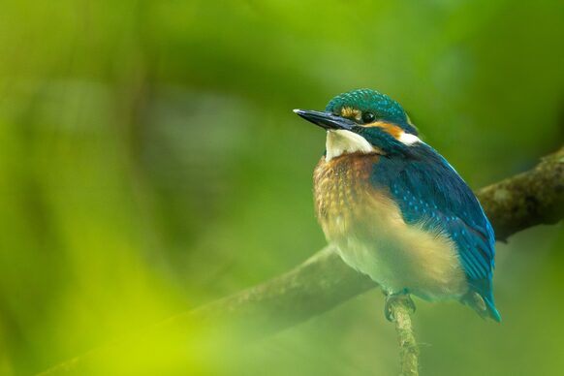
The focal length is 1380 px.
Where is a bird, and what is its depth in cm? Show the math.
Location: (400, 205)
Edges: (327, 107), (495, 320)
Apparent size = √((495 − 327)² + (320 − 107)²) = 271 px
True size ≈ 11.8 cm
Distance from the camera = focal length × true size ÷ apparent size = 1380 × 11.8 ÷ 271 = 60.1 cm
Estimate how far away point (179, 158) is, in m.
0.68
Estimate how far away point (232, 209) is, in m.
0.63
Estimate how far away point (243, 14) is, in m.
0.61
